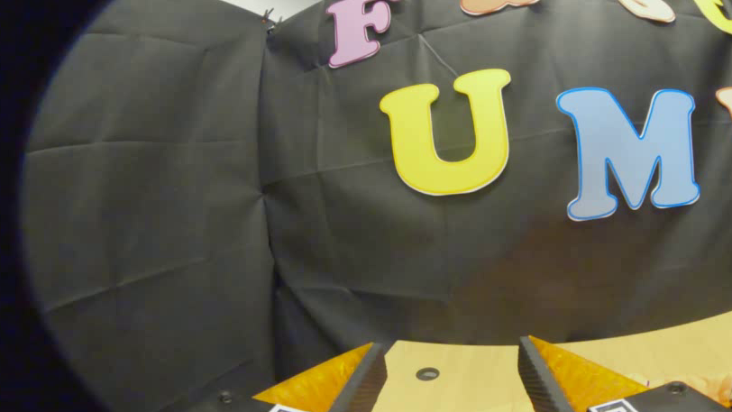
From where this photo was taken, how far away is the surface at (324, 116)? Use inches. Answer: 33.9 inches
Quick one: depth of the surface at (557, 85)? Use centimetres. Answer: 52.4 centimetres
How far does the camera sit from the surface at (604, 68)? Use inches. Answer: 17.7 inches
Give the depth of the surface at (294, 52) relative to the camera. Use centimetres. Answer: 94.7 centimetres
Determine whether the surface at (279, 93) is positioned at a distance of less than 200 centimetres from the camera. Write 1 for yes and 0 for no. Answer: 1
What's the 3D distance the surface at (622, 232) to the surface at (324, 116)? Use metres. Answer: 0.903 metres
